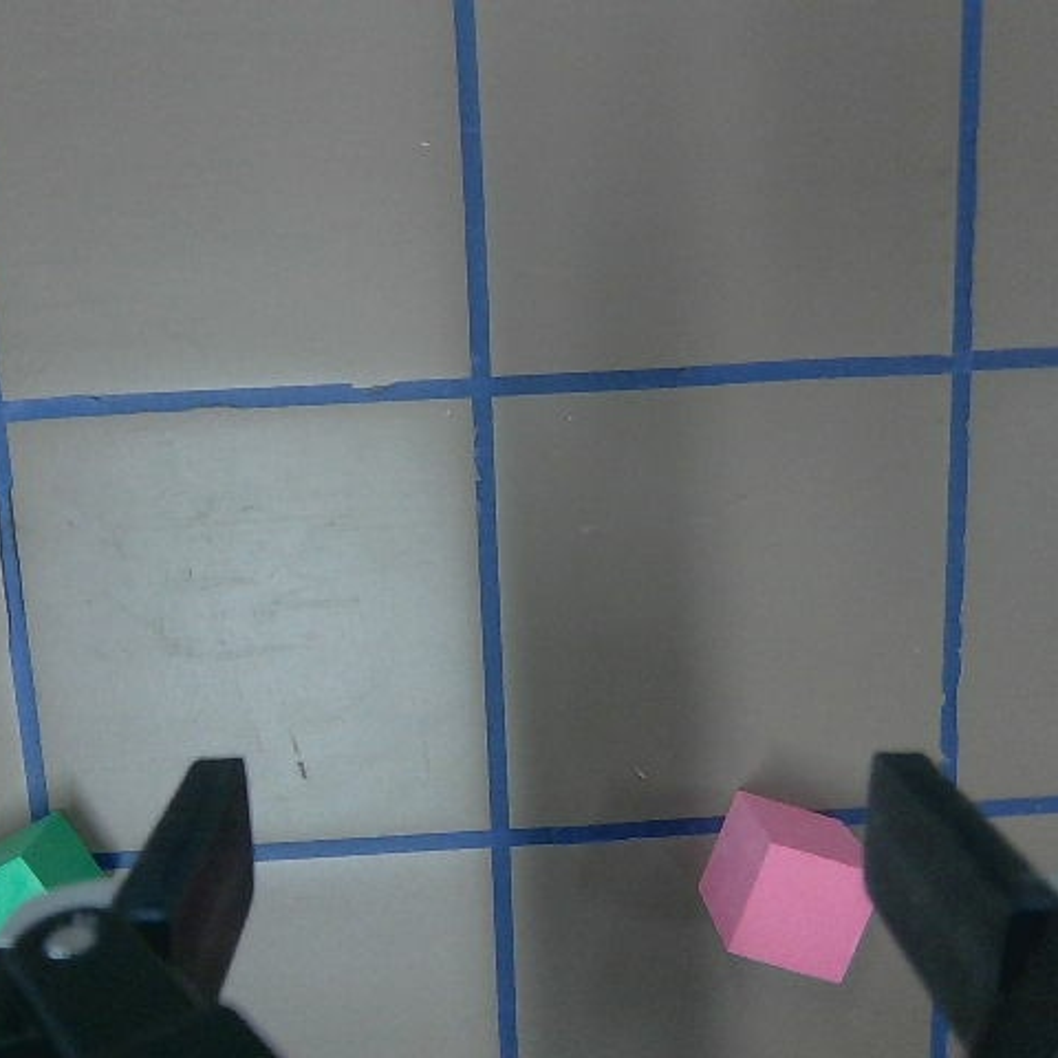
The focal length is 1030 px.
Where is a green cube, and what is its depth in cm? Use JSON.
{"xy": [40, 858], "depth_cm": 50.0}
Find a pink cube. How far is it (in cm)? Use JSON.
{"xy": [785, 898], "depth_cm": 48.8}
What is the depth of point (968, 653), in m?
0.54
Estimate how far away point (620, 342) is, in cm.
50.5
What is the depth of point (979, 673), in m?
0.54
